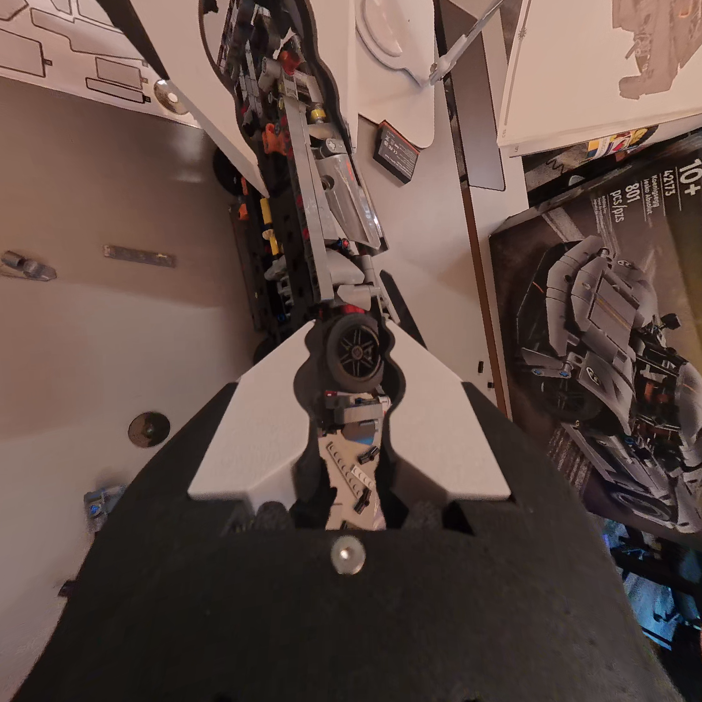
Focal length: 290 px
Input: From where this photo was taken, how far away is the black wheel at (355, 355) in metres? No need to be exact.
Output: The camera is 0.16m from the black wheel at (355, 355).
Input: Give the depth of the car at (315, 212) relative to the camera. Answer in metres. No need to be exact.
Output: I'd say 0.15m.
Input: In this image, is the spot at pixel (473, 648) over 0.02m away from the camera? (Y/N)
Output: Y
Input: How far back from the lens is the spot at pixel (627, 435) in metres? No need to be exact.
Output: 0.33m.
